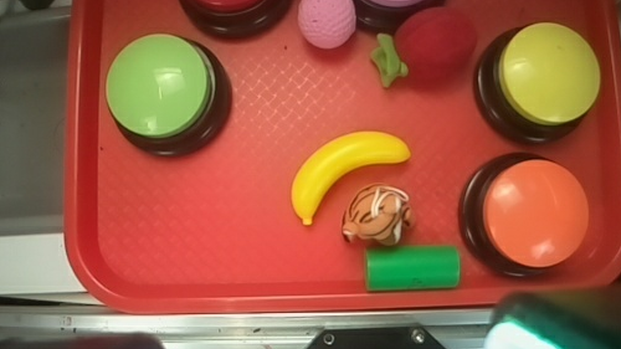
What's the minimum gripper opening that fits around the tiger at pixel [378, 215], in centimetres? 4.1
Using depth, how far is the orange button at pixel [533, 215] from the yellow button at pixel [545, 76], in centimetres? 9.2
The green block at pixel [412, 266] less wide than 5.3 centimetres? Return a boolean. true
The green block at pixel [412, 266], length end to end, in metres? 0.062
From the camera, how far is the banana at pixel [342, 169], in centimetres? 27.7
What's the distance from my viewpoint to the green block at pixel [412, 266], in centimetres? 26.8
